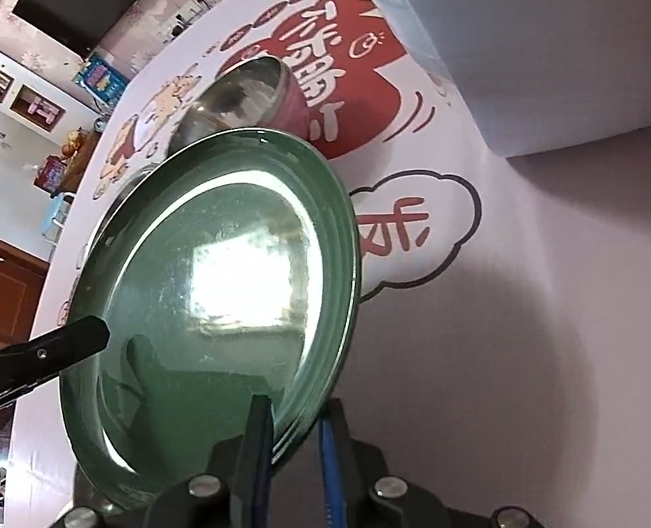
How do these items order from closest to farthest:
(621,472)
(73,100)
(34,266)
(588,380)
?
1. (621,472)
2. (588,380)
3. (73,100)
4. (34,266)

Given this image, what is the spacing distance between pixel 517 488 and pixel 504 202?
13.8 centimetres

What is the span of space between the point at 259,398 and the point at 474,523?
0.070m

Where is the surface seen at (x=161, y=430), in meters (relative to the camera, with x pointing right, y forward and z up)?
(-0.071, 0.156, -0.072)

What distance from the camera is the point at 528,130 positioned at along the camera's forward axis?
162mm

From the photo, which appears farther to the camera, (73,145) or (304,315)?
(73,145)

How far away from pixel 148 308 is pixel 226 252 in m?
0.057

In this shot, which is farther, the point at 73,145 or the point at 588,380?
the point at 73,145

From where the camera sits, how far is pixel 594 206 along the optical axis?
6.52 inches

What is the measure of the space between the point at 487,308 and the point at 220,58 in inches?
21.23

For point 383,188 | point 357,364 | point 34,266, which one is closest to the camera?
point 357,364

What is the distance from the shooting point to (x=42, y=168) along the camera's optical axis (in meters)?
2.197

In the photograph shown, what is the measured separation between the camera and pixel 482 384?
16.5cm

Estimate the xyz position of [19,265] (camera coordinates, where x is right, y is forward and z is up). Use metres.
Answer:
(-2.781, 2.943, 0.055)

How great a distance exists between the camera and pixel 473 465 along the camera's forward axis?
0.150 metres

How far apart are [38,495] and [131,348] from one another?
412 millimetres

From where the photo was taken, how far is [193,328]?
0.169 m

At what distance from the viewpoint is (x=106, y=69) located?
6.718ft

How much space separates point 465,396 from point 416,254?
81 mm

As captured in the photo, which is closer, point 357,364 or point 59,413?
point 357,364

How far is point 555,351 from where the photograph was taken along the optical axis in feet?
0.499

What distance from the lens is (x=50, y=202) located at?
3.266 m

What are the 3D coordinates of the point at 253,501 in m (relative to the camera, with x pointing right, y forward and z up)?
(-0.014, 0.071, -0.048)
